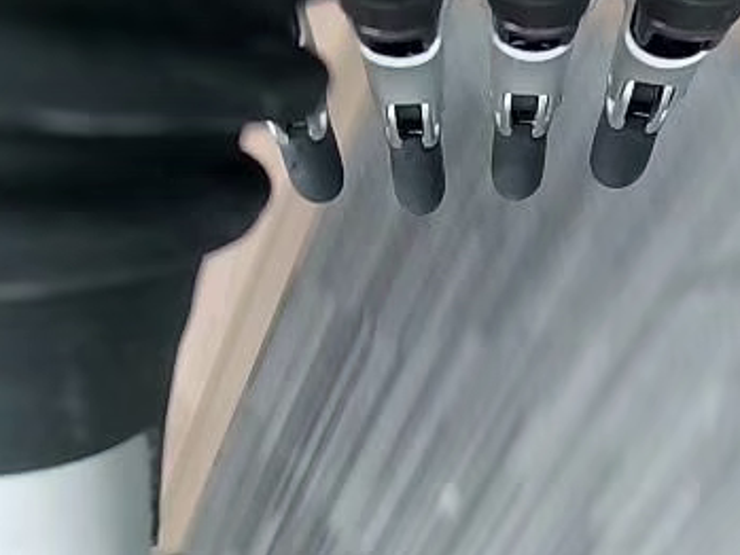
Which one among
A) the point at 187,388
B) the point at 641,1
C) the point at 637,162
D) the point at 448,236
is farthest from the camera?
the point at 187,388

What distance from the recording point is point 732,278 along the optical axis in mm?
553

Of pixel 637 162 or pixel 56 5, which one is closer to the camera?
pixel 56 5

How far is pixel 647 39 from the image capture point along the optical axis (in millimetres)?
123

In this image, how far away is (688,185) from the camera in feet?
1.893

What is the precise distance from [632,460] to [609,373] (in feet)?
0.273

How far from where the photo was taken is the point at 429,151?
0.527 ft

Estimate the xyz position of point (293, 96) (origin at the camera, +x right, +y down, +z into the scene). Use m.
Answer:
(-0.007, -0.016, 0.063)

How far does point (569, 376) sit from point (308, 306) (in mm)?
340

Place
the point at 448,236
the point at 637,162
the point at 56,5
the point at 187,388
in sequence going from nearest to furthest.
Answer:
the point at 56,5 → the point at 637,162 → the point at 448,236 → the point at 187,388

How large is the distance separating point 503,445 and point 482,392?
5.9 cm

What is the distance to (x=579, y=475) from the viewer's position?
24.64 inches

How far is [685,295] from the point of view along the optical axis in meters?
0.574

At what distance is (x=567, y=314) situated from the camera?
0.637 meters

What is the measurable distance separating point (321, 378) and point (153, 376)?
76.9 cm

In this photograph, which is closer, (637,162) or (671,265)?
(637,162)

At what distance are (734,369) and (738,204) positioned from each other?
5.46 inches

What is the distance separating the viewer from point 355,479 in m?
0.789

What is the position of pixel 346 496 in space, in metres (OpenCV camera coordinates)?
(-0.029, 0.269, 0.796)

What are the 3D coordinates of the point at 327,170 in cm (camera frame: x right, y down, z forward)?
(-1.0, -2.4, 15.6)

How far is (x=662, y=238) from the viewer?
587 millimetres

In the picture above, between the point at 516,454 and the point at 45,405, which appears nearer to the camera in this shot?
the point at 45,405
